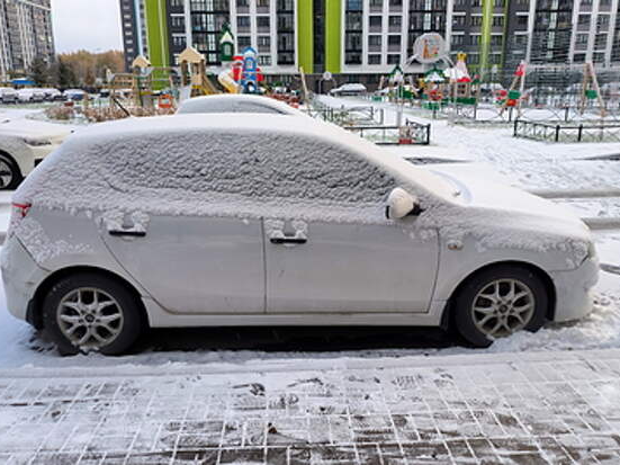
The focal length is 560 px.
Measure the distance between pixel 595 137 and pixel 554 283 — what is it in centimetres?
1570

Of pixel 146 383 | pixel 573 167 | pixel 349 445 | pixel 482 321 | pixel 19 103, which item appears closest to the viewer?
pixel 349 445

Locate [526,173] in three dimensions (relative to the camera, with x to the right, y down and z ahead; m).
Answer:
(4.58, -1.24, 11.90)

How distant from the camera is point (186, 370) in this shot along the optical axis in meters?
3.55

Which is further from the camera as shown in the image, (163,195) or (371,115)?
(371,115)

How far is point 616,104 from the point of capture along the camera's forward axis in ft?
119

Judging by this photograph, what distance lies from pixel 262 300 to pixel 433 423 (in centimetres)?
144

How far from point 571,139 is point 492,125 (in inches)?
240

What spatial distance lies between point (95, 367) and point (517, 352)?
2.83 metres

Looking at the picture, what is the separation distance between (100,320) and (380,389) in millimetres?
2008

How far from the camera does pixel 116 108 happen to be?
81.1 ft

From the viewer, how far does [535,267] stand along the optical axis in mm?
4092

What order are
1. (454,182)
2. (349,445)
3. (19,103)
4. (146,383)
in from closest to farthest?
(349,445), (146,383), (454,182), (19,103)

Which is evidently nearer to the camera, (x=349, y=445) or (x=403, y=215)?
(x=349, y=445)

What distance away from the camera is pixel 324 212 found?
382 centimetres

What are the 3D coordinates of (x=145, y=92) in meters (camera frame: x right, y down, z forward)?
(-7.39, -6.27, 24.98)

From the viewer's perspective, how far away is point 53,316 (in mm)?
3909

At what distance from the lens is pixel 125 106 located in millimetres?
26525

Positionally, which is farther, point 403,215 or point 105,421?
point 403,215

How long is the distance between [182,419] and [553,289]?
9.11ft

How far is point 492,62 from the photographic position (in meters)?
68.4

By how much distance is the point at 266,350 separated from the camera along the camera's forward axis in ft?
13.8

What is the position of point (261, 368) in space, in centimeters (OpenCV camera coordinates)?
(-31, 88, 360)
